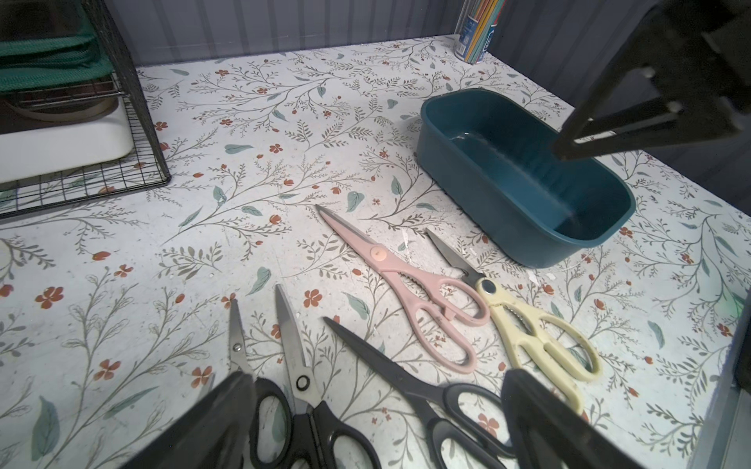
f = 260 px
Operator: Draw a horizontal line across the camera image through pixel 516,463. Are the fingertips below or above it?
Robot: above
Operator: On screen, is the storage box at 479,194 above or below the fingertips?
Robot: above
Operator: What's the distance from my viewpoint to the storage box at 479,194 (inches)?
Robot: 11.0
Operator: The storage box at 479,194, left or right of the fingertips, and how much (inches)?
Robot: right: 4.4
